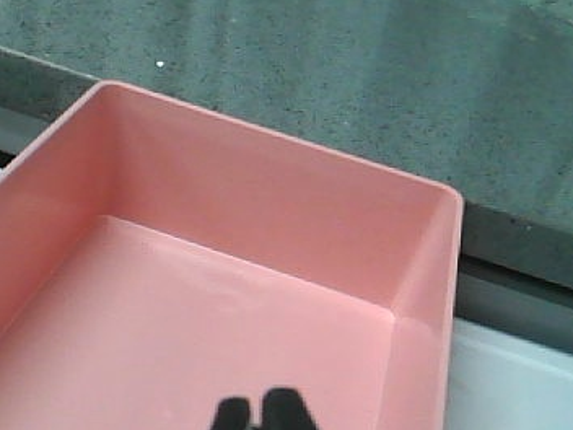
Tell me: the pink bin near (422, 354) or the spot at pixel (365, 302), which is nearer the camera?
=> the pink bin near (422, 354)
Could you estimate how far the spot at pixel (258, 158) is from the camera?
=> roughly 50.9 cm
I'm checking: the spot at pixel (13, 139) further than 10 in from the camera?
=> yes
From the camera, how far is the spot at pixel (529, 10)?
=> roughly 86.9 cm
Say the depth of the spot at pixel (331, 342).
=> roughly 50.6 cm
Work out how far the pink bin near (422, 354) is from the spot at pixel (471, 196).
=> roughly 13.4 cm
